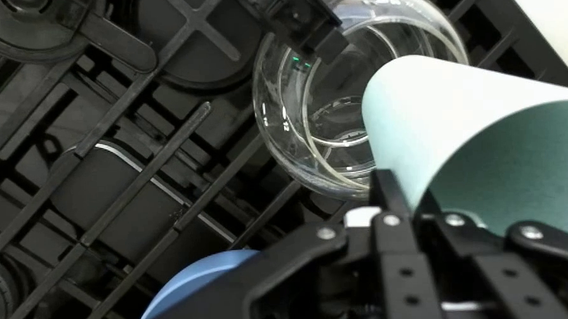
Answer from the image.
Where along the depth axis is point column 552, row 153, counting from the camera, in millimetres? 180 millimetres.
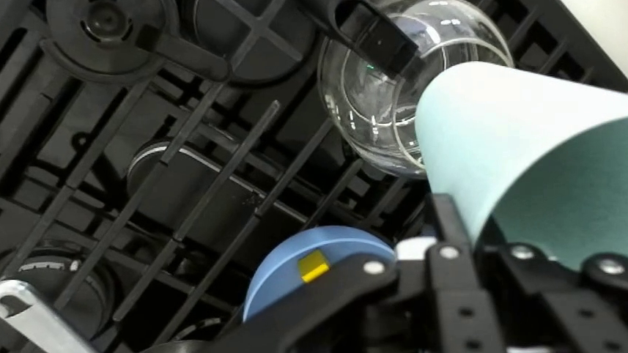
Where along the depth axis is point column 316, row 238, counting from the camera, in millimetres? 486 millimetres.
